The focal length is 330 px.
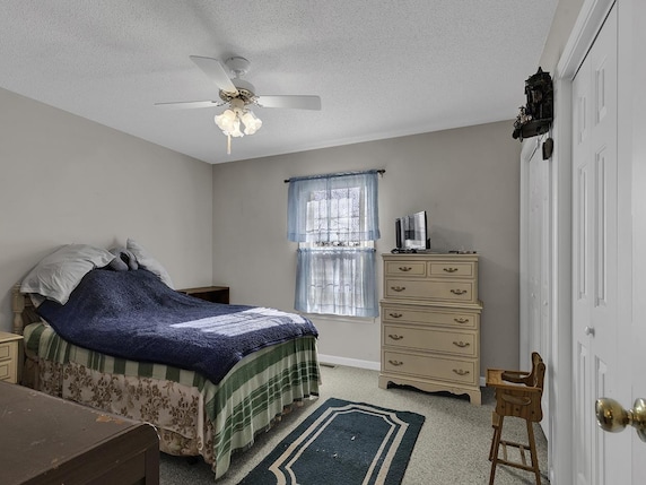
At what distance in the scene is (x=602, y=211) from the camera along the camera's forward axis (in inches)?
49.0

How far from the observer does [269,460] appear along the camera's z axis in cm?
209

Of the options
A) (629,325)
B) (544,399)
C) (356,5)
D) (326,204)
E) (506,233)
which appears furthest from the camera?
(326,204)

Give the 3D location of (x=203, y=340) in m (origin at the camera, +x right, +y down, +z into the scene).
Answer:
(-0.75, 0.62, 2.11)

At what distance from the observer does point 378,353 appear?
3.84 meters

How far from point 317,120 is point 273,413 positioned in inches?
105

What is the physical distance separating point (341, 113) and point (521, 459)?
3028 millimetres

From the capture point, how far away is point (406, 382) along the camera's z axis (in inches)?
124

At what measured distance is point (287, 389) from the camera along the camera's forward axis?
2.63 metres

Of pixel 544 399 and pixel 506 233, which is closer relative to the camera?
pixel 544 399

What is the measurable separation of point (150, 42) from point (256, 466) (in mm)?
2730

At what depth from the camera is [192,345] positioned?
2.05 metres

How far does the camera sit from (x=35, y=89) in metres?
2.78

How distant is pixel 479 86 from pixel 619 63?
73.3 inches

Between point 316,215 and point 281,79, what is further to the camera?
point 316,215

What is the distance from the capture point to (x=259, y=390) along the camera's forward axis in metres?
2.30

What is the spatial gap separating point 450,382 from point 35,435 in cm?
314

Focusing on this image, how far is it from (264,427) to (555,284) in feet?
6.67

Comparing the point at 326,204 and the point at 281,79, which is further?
the point at 326,204

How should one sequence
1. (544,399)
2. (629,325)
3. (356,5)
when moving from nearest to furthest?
1. (629,325)
2. (356,5)
3. (544,399)

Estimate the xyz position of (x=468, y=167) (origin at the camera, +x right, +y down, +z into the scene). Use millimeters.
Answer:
(1509, -775, 3478)

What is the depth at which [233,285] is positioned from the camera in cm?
478

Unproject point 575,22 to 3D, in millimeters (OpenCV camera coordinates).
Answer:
(1070, -933, 1416)
